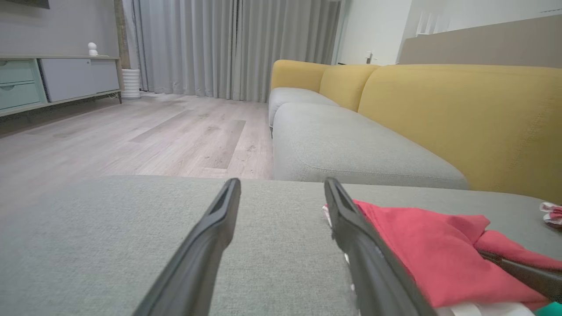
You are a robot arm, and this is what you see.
In terms of distance to the camera, between point (x=101, y=127) and point (x=467, y=151) the larger belongs to point (x=101, y=127).
From the lens, point (x=271, y=230) is about 0.9 ft away.
Measured from the camera, point (x=103, y=97) is 8.5 ft away.
Straight-line distance, point (x=281, y=76) to point (x=271, y=230): 8.7 ft.
Looking at point (x=313, y=150) and point (x=281, y=76), the one further back is point (x=281, y=76).
